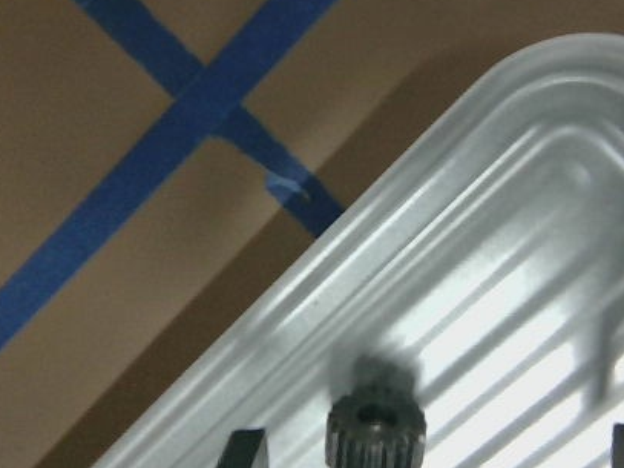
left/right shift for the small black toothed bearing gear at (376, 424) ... 0.5 inches left
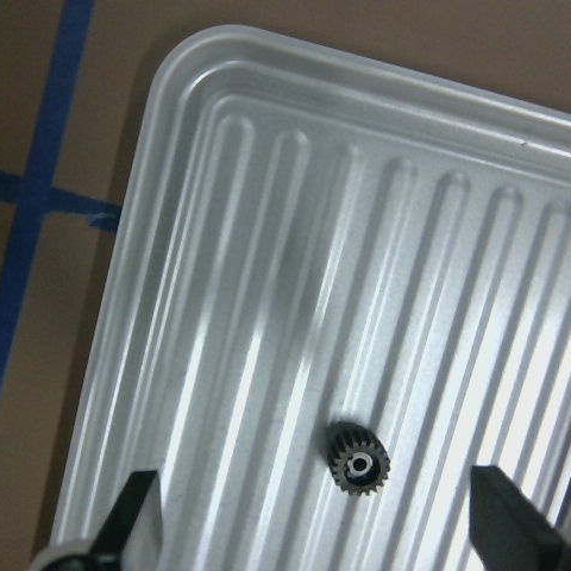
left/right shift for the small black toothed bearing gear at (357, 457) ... 0.8 inches right
